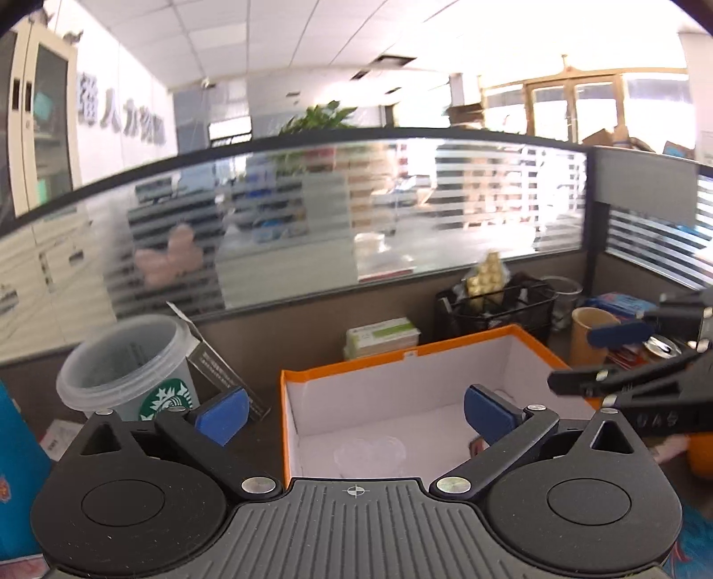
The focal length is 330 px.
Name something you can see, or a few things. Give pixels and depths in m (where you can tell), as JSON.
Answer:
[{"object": "blue bag", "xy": [18, 446]}, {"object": "black mesh organizer", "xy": [499, 307]}, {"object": "green-white carton", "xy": [383, 339], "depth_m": 0.461}, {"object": "orange box", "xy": [401, 356], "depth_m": 0.365}]

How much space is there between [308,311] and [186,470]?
1.335 ft

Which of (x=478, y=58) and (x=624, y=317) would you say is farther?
(x=478, y=58)

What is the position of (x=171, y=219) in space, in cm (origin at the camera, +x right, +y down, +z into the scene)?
(-23.8, -11.3, 36.6)

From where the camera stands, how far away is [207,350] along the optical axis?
0.342m

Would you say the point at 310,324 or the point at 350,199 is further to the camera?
the point at 310,324

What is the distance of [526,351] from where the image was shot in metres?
0.366

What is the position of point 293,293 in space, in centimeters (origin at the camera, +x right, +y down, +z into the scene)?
(-8.9, -2.0, 45.4)

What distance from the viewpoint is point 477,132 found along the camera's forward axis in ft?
1.426

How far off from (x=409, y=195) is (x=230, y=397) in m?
0.402

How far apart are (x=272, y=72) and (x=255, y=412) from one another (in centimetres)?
514.0

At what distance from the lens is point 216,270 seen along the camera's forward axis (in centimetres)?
41.0

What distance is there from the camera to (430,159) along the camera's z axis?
43.4 centimetres

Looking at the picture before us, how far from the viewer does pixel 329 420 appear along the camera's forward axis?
38.3cm

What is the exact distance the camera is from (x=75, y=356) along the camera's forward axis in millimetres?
257

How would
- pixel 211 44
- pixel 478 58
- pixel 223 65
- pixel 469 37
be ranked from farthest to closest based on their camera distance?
pixel 478 58
pixel 223 65
pixel 469 37
pixel 211 44

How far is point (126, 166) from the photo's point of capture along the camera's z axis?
2.193m

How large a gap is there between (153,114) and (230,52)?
113.2cm
